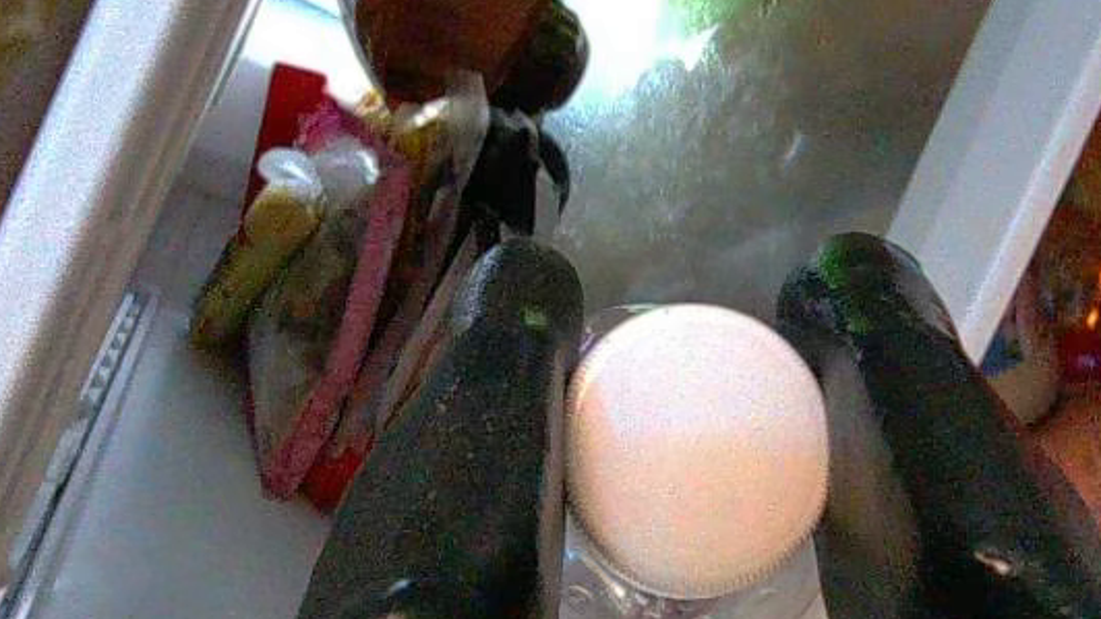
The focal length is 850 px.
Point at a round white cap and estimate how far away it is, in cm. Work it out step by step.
Position in the image: (698, 448)
Edges: (696, 305), (696, 597)
Apparent span = 597 − 305 = 292 px
True span ≈ 2.7 cm
Distance = focal length × true span / apparent span = 850 × 2.7 / 292 = 7.9 cm
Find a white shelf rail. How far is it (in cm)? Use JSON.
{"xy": [1033, 106], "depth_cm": 18.4}
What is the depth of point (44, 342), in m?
0.11
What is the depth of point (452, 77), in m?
0.35
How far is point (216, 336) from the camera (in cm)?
41.7
